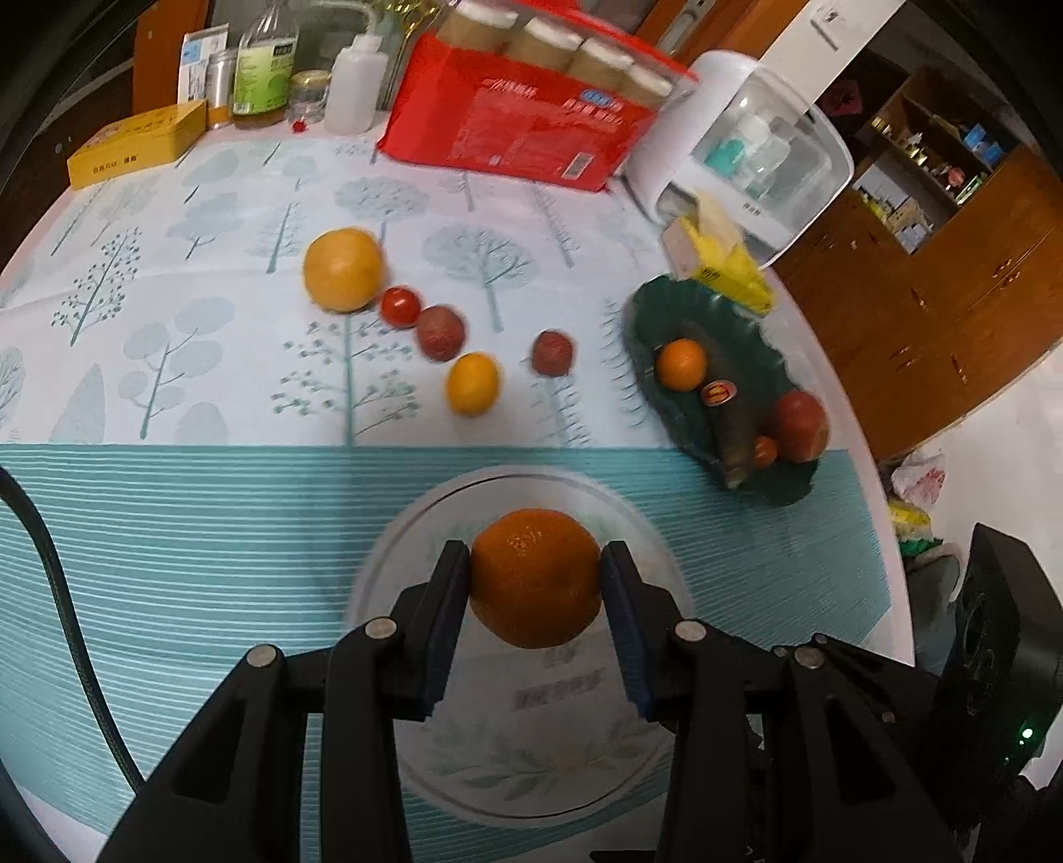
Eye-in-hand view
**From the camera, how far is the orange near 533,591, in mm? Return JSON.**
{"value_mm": 108}

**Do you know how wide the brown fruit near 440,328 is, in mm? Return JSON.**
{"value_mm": 29}

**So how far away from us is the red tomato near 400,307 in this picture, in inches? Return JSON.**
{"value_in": 8.9}

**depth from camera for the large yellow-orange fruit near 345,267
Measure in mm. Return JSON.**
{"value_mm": 198}

